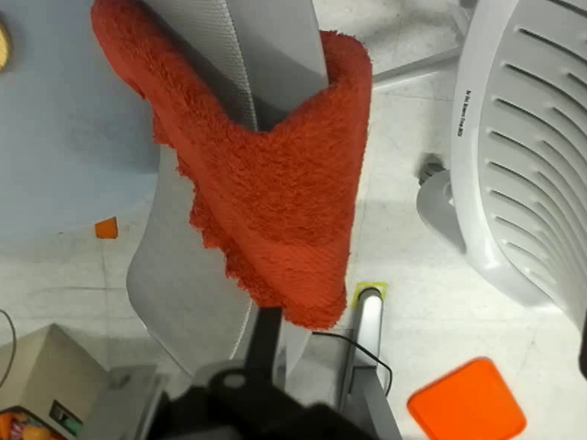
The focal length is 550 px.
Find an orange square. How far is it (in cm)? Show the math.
Pixel: (463, 408)
Edge pixels: (428, 435), (508, 389)
Span in pixels = sqrt((508 - 428)^2 + (435 - 389)^2) = 92 px
Real span: about 29.5 cm
Depth = focal length * real span / span in pixels = 550 * 29.5 / 92 = 176.4 cm
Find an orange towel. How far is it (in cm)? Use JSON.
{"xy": [274, 178], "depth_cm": 30.2}
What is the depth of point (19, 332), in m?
1.323
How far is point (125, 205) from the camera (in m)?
0.750
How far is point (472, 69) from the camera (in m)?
0.627
